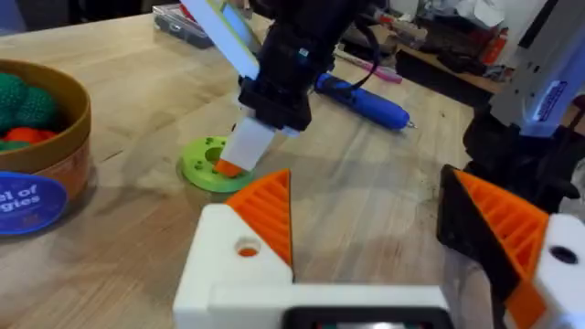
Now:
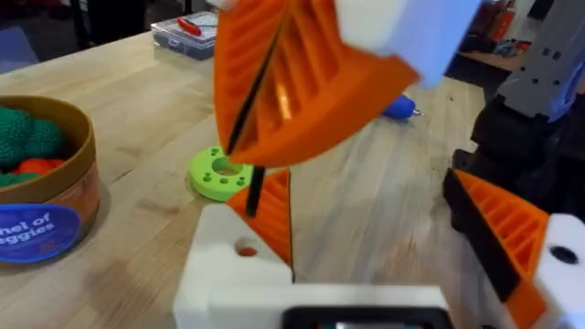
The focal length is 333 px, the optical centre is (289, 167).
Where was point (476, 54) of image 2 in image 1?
[467, 75]
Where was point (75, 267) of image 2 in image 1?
[56, 244]
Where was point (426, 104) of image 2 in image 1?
[419, 118]
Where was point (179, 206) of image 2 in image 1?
[168, 192]
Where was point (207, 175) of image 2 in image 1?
[200, 163]
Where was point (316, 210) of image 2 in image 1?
[307, 210]
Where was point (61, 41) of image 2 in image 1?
[52, 13]
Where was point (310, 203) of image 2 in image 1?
[301, 202]
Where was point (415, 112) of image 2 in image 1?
[408, 124]
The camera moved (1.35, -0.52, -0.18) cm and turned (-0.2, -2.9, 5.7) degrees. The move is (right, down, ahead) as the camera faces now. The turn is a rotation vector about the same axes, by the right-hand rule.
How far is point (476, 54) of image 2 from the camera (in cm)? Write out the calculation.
Match in image 1: (467, 75)
Lens distortion: small
Without the rotation = (467, 75) rotated by (0.2, 2.9, -5.7) degrees = (479, 53)
Shift in x = 479 - 476 = 3 px, too small to triangulate
Depth by eye: about 165.4 cm
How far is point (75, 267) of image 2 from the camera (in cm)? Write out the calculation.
Match in image 1: (56, 244)
Lens distortion: small
Without the rotation = (56, 244) rotated by (0.2, 2.9, -5.7) degrees = (89, 261)
Shift in x = 89 - 75 = 14 px
Pixels from centre = 89 - 289 = -200 px
Depth = (focal length * move right - pixels from centre * move ahead) / shift = (333 * 1.35 - (-200) * (-0.18)) / 14 = (449.55 - 36) / 14 = 413.55 / 14 = 29.5 cm
